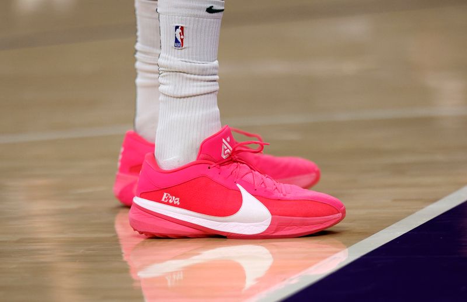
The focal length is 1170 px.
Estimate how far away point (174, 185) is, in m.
1.854
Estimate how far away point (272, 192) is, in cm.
185.0
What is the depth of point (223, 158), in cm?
186.3
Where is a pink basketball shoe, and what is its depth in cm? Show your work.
Pixel: (225, 198)
Edges: (138, 191), (344, 208)
Span in pixels = sqrt((344 - 138)**2 + (208 - 191)**2) = 207 px
Physical span ~ 32.8 cm
Depth = focal length * physical span / span in pixels = 1170 * 32.8 / 207 = 185.4 cm
